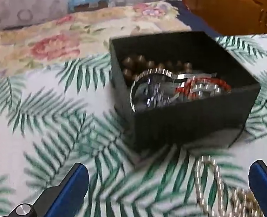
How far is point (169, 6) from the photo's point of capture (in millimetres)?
1320

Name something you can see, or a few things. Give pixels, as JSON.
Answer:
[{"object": "pearl necklace", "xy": [228, 209]}]

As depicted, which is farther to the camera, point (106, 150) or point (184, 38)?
point (184, 38)

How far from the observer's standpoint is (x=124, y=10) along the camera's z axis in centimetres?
130.0

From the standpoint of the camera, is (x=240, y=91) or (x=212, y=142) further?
(x=212, y=142)

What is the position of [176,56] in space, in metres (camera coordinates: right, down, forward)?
(0.056, -0.070, 0.278)

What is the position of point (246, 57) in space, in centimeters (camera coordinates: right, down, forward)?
(18.9, -8.8, 32.1)

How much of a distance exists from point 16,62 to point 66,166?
0.91 m

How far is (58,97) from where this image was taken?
0.26 m

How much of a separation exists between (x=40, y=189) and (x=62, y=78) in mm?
164

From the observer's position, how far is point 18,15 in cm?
167.0

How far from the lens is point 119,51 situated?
0.26m

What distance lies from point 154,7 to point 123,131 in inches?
51.40

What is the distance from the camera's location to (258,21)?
1.23 meters

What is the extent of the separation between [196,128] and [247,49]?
0.24m

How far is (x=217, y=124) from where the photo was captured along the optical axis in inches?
7.91

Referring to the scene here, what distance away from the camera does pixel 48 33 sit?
111.4 centimetres

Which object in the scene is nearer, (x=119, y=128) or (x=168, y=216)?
(x=168, y=216)
